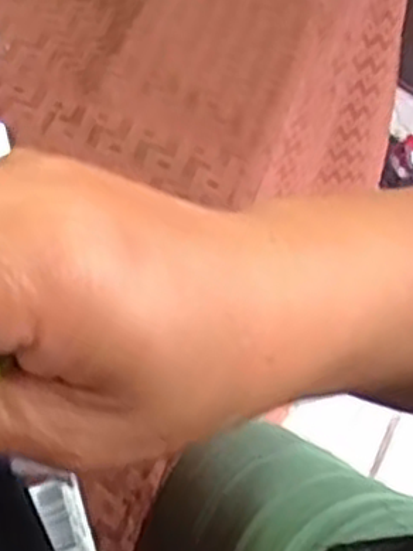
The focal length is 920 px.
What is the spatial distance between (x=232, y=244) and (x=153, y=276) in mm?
32

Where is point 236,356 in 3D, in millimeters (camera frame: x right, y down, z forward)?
(6, 16, 191)

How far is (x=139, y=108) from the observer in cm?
47.6

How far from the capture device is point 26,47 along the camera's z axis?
521mm

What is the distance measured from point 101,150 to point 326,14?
0.19m

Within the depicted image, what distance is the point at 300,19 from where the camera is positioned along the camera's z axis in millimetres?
525

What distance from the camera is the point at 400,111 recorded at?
139.6cm

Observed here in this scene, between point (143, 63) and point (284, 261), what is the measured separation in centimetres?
31.2

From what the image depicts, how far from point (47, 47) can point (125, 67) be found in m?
0.05

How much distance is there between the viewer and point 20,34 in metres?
0.52

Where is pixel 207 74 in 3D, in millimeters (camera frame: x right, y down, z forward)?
(0, -108, 489)

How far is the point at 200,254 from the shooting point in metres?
0.19

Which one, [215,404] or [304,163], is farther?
[304,163]

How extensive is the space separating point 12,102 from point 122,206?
0.31 meters

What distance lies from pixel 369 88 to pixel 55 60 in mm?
350

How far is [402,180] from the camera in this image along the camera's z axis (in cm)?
135.5

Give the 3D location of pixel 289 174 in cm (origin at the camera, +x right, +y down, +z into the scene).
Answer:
(5.7, -7.0, 64.3)

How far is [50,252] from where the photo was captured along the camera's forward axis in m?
0.16

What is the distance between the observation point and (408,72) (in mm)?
1415
